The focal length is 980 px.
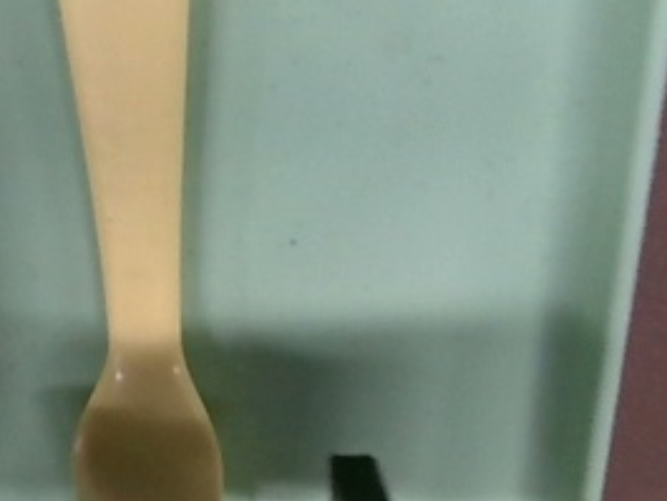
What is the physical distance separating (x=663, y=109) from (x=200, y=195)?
72 millimetres

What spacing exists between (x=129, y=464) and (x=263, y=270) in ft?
0.129

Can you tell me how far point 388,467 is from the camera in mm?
177

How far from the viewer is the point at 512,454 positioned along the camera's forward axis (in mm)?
176

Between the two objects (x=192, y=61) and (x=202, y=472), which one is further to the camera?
(x=202, y=472)

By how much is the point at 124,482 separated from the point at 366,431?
0.138 feet

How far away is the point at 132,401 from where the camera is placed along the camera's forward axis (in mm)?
160

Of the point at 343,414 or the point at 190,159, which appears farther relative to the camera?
the point at 343,414

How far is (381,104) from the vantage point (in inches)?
5.82

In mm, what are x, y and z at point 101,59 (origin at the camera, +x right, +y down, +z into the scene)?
(-33, -27, 133)

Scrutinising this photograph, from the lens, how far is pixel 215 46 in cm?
14.3

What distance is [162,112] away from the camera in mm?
139

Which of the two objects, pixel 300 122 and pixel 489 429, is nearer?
pixel 300 122

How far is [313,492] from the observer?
0.585 feet

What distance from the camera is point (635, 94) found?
142mm

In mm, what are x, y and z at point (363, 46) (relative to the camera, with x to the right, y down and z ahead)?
(4, -30, 144)

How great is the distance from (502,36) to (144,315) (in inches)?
2.74
